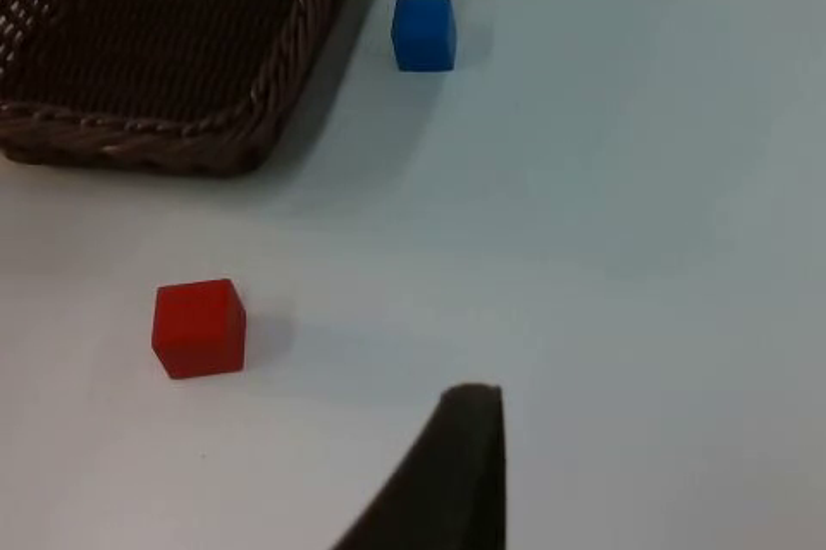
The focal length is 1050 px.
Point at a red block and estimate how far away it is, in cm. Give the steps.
Location: (200, 315)
Edges: (152, 335), (244, 323)
Span in the image = sqrt((244 - 152)^2 + (335 - 323)^2) = 93 px
Real span ≈ 3.6 cm
Distance from the camera = focal length * real span / span in the image = 1050 * 3.6 / 93 = 40.6 cm
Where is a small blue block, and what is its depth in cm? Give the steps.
Location: (422, 31)
Edges: (391, 33), (455, 33)
Span in the image = 455 - 391 = 64 px
Real span ≈ 3.2 cm
Distance from the camera = focal length * real span / span in the image = 1050 * 3.2 / 64 = 52.5 cm
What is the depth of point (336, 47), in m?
0.560
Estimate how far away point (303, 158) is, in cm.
51.0
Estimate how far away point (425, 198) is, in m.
0.492
